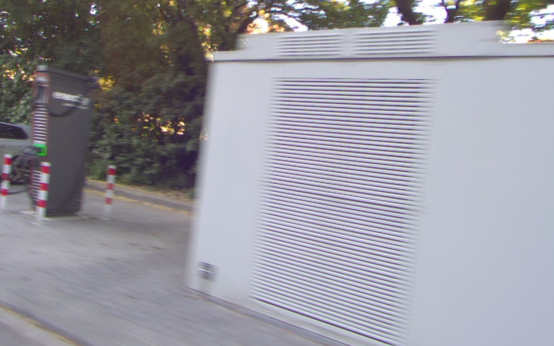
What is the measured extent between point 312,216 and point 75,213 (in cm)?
539

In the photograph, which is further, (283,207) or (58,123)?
(58,123)

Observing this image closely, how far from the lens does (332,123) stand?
146 inches

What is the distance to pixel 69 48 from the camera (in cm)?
1413

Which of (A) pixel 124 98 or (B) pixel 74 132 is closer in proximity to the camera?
(B) pixel 74 132

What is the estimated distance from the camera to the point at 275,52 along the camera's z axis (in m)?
3.99

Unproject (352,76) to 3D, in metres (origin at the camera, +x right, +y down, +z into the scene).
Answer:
(0.62, -0.76, 3.63)

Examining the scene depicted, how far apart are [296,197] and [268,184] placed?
1.05 ft

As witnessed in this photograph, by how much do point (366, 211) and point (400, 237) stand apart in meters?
0.33

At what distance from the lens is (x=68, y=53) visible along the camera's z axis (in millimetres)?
12532

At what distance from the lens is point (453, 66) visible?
3.21m

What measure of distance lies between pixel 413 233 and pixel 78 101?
6141 millimetres

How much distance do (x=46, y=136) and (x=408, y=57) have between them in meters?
5.94

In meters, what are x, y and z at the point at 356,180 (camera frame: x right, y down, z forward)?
(0.64, 0.06, 3.57)

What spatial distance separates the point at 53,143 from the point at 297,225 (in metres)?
5.10

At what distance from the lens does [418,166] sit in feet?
10.9

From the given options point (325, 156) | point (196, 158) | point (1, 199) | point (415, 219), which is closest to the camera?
point (415, 219)

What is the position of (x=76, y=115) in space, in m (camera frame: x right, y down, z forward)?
(-3.35, -0.93, 7.46)

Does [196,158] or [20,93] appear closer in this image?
[196,158]

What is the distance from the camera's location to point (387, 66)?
136 inches

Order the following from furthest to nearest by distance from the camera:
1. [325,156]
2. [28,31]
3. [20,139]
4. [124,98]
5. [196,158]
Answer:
[28,31]
[196,158]
[124,98]
[20,139]
[325,156]

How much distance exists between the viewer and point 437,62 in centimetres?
327

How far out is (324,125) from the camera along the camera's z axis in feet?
12.2
